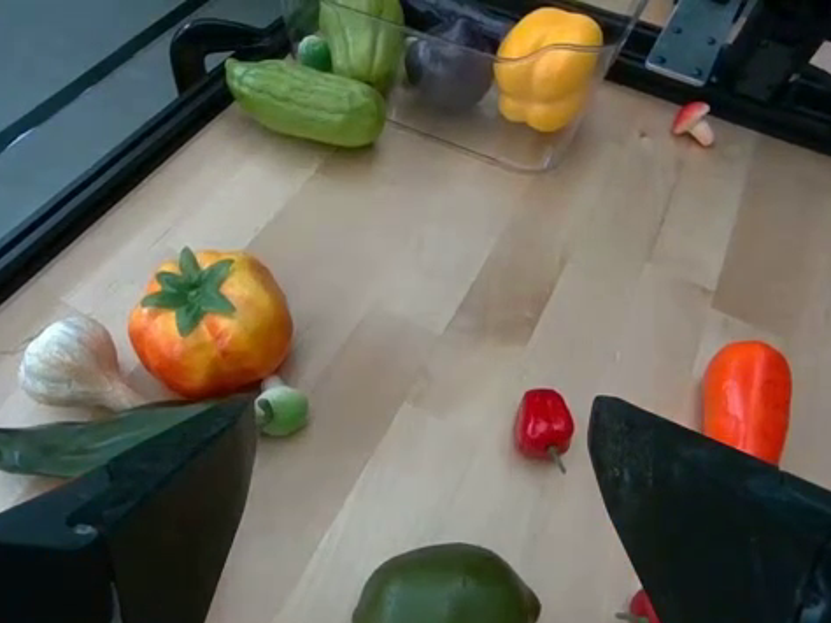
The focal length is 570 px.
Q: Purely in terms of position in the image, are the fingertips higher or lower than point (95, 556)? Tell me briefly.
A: The fingertips are higher in the image.
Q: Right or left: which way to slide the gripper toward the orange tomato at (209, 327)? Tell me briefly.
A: Hmm, left.
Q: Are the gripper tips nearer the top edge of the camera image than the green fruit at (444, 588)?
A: Yes.
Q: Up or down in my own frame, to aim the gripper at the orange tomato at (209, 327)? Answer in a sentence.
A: The gripper should go down.
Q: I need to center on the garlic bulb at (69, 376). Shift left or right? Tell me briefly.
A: Hmm, left.
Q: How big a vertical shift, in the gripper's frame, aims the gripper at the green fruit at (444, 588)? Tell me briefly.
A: 121 millimeters down in the wrist view.
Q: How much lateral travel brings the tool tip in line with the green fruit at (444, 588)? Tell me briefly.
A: Estimate: 16 millimeters to the right.
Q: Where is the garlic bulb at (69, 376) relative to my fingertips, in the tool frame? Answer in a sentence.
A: Move 164 millimeters to the left, 66 millimeters down and 158 millimeters forward.
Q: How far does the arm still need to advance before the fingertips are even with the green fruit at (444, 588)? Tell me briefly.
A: Close to 78 millimeters.
